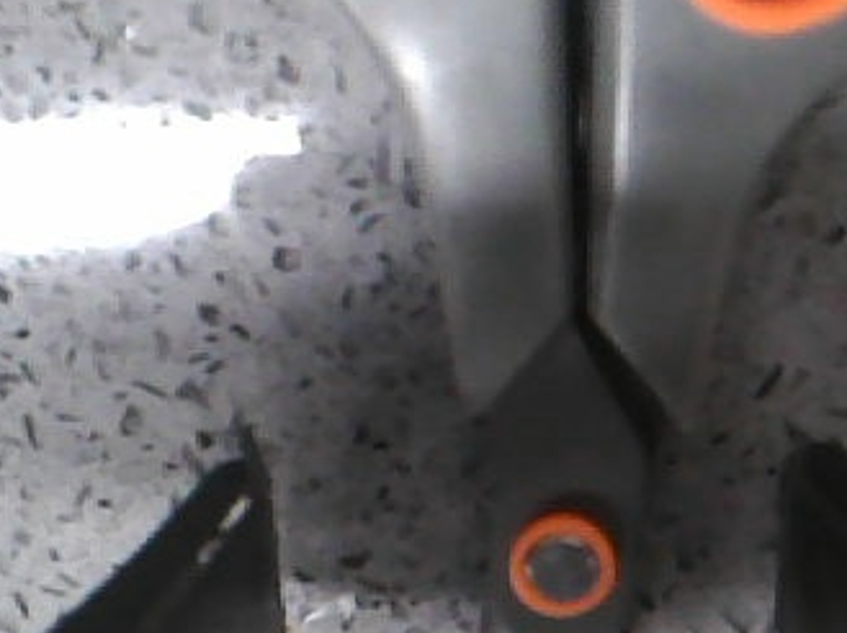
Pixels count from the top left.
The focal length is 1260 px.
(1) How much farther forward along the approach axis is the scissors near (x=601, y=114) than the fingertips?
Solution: 1.0 centimetres
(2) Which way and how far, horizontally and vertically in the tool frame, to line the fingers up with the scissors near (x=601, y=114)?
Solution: right 0.6 centimetres, up 3.9 centimetres
